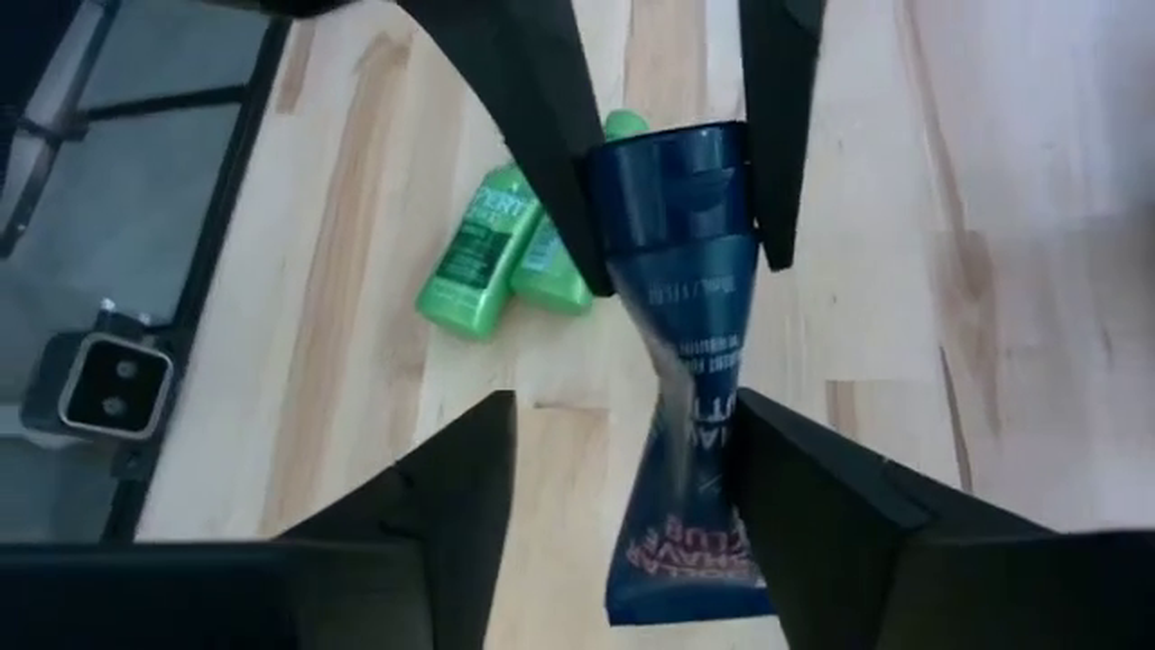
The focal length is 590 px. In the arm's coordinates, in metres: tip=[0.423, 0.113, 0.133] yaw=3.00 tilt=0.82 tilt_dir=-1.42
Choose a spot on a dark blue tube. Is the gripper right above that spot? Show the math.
Dark blue tube: at (683, 271)
Going straight down, the gripper lands at: (635, 427)
Offset right in the image ≈ 0.014 m
Offset up in the image ≈ 0.018 m
Image right, in the arm's axes = (cos(yaw), sin(yaw)) = (cos(3.00), sin(3.00)) = (-0.990, 0.141)
Image up, in the arm's axes = (-sin(yaw), cos(yaw)) = (-0.141, -0.990)
Move = offset right × image right + offset up × image up = 0.014 × (-0.990, 0.141) + 0.018 × (-0.141, -0.990) = (-0.016, -0.016) m
Goal = tip + move = (0.423, 0.113) + (-0.016, -0.016) = (0.407, 0.097) m
Length of the move = √((-0.016)² + (-0.016)²) = 0.023 m
Lined up (within 0.02 m)? 0.023 ≥ 0.02, so no
